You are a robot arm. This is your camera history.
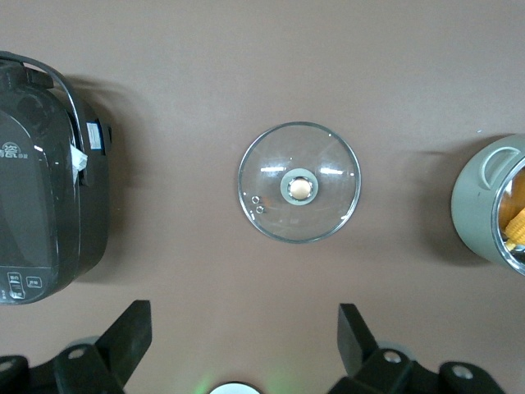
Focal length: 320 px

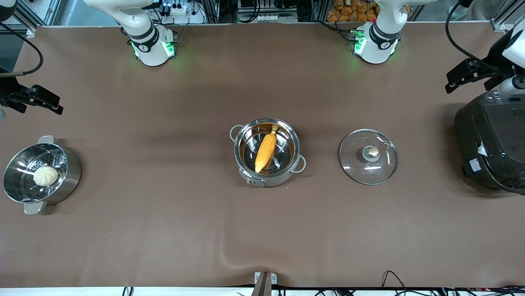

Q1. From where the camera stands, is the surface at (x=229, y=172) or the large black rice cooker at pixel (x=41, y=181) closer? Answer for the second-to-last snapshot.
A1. large black rice cooker at pixel (x=41, y=181)

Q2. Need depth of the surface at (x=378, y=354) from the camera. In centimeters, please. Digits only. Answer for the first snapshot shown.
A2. 10.6

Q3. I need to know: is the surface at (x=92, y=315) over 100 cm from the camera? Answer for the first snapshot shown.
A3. Nope.

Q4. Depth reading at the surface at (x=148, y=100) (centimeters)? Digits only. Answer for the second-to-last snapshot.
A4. 61.2

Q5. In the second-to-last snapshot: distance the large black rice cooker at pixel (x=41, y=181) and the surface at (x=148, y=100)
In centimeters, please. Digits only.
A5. 25.3

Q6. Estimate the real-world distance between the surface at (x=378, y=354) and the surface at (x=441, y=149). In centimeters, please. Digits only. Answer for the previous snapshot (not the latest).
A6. 61.0

